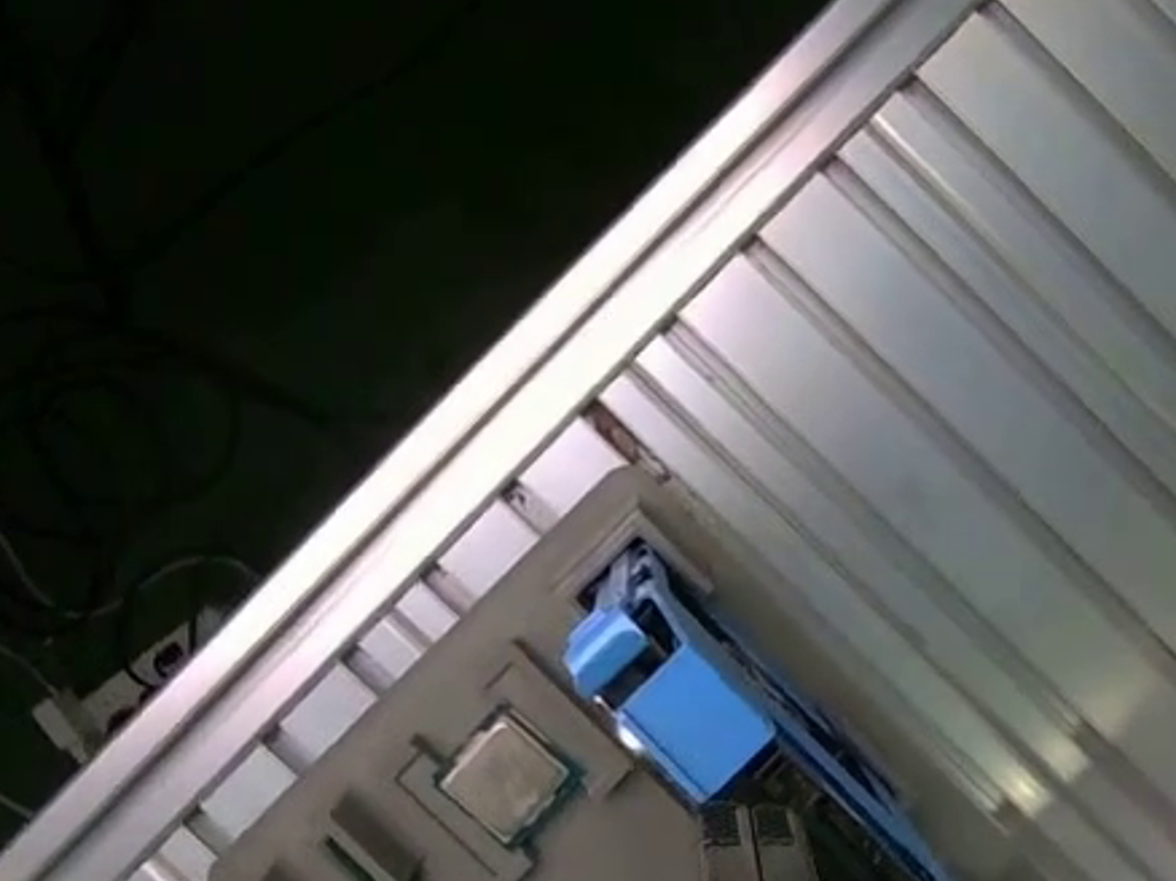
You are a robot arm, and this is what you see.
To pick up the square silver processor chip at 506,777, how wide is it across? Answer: I'd say 3.5 centimetres.
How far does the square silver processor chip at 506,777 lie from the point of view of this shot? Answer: Depth: 35.0 centimetres.
